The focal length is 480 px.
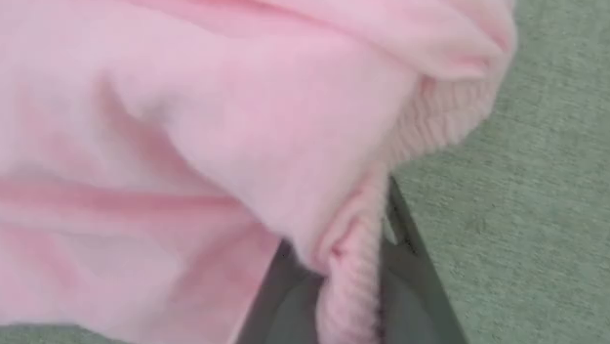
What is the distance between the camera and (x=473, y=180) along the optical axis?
15.2 centimetres

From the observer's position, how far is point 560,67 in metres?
0.149

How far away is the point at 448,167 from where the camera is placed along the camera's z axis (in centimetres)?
15.1

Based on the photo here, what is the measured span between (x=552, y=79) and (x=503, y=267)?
0.208 feet

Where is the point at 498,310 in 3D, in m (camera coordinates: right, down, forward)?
(0.062, 0.045, 0.155)

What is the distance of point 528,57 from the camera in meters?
0.149

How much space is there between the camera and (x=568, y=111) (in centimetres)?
15.0

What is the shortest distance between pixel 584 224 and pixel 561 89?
1.76 inches

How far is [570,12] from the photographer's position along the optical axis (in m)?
0.149

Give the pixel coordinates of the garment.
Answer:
[121,64]

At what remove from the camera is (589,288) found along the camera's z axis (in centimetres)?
15.4

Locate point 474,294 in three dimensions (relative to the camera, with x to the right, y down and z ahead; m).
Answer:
(0.055, 0.039, 0.155)

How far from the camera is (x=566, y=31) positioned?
149mm
